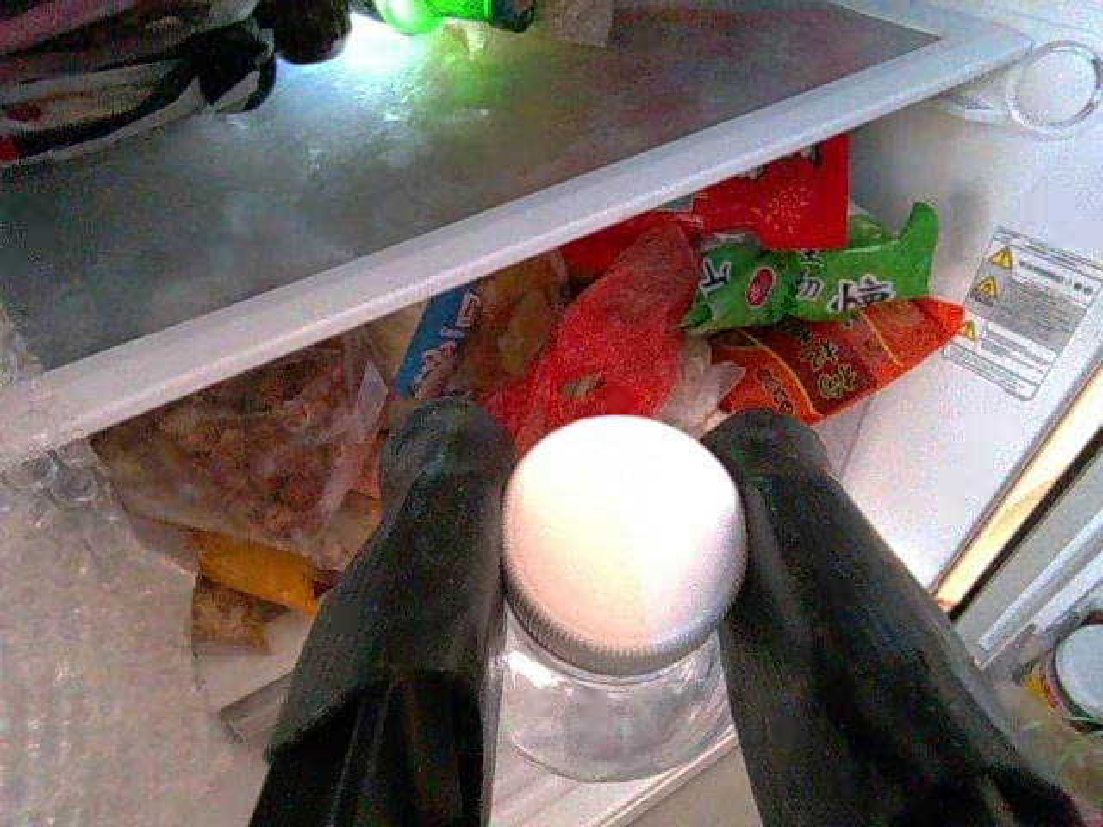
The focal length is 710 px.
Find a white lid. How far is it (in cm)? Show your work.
Pixel: (626, 538)
Opposite edges: (624, 416), (624, 674)
Apparent size = 674 − 416 = 258 px
True size ≈ 2.8 cm
Depth = focal length × true size ÷ apparent size = 710 × 2.8 ÷ 258 = 7.7 cm
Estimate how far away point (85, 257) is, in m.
0.320
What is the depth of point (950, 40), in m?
0.411
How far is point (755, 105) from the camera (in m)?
0.380
